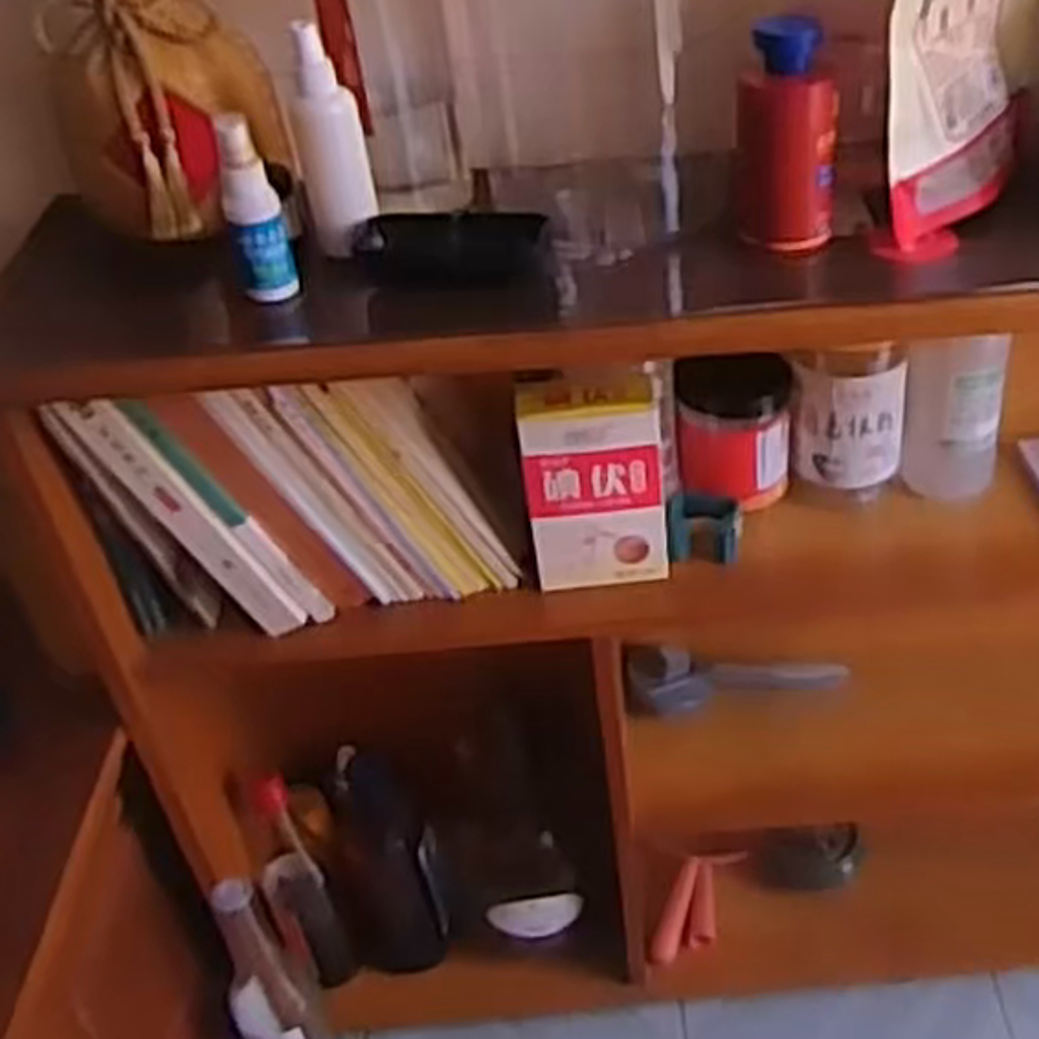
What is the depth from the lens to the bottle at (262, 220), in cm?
70.8
